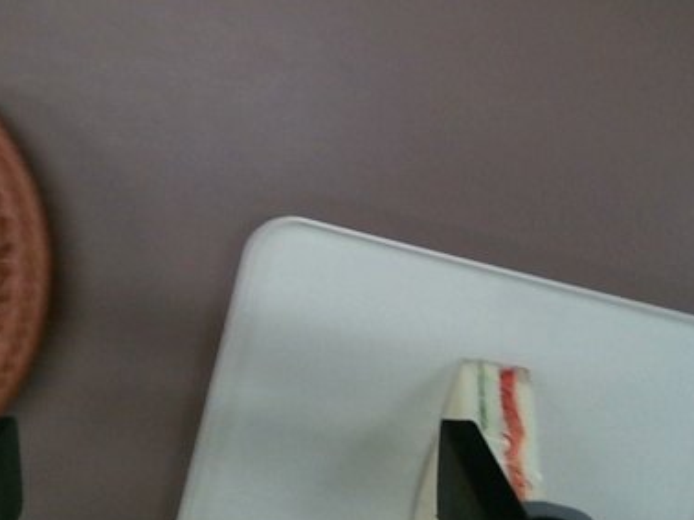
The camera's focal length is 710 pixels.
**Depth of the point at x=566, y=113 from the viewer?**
51.0 centimeters

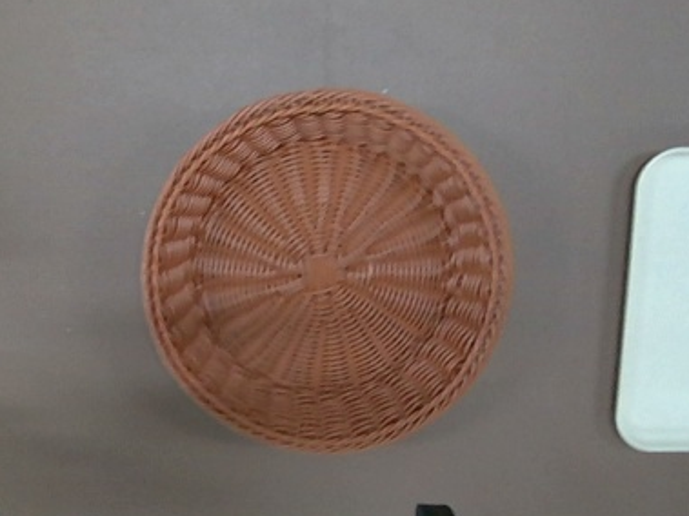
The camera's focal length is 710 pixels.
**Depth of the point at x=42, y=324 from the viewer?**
60.2 centimeters

